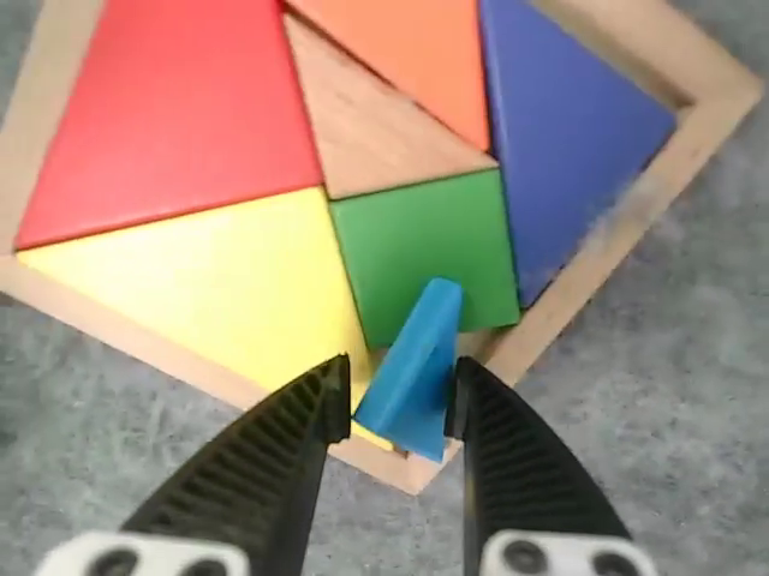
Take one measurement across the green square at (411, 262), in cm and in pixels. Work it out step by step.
True size ≈ 3.6 cm
Opposite edges: (348, 274), (511, 245)
Size in pixels = √((511 - 348)² + (274 - 245)²) = 166 px
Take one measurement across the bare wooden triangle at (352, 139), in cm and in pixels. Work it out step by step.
True size ≈ 2.3 cm
Opposite edges: (324, 178), (391, 88)
Size in pixels = √((391 - 324)² + (178 - 88)²) = 112 px
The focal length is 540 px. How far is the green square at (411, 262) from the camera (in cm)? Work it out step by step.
Depth = focal length · true size / size in pixels = 540 · 3.6 / 166 = 11.7 cm
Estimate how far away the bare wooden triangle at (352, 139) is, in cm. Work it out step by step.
Depth = focal length · true size / size in pixels = 540 · 2.3 / 112 = 11.1 cm
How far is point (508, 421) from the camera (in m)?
0.104
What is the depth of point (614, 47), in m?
0.105
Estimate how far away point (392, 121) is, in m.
0.112
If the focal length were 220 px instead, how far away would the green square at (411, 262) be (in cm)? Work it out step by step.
Depth = focal length · true size / size in pixels = 220 · 3.6 / 166 = 4.8 cm
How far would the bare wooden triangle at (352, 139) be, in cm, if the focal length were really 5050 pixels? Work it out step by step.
Depth = focal length · true size / size in pixels = 5050 · 2.3 / 112 = 103.7 cm
